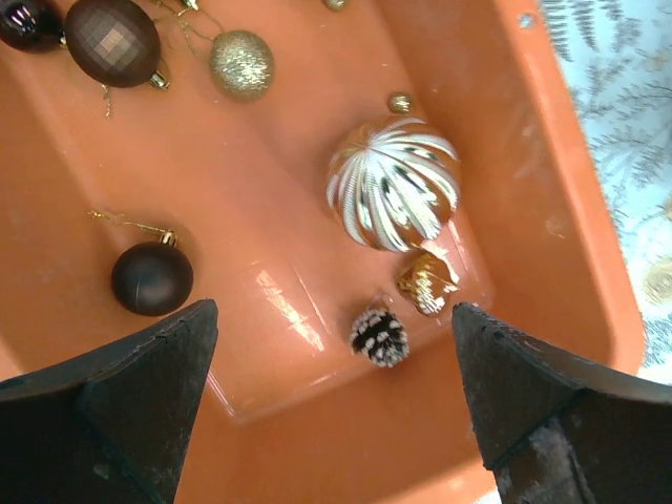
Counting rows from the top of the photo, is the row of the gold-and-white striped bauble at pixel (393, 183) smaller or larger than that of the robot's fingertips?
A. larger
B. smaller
B.
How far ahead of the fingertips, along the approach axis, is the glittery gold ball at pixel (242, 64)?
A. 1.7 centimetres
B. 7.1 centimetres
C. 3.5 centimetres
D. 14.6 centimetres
D.
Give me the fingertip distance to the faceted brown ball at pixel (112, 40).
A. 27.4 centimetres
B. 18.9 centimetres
B.
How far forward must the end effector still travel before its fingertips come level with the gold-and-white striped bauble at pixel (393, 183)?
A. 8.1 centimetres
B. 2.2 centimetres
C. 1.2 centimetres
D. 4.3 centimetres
A.
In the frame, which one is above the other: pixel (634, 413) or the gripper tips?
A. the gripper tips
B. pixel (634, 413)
A.
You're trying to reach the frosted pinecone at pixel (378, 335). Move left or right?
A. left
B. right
B.
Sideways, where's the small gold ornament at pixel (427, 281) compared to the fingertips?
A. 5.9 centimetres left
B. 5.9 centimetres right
B.
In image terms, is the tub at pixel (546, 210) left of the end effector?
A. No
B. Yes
A.
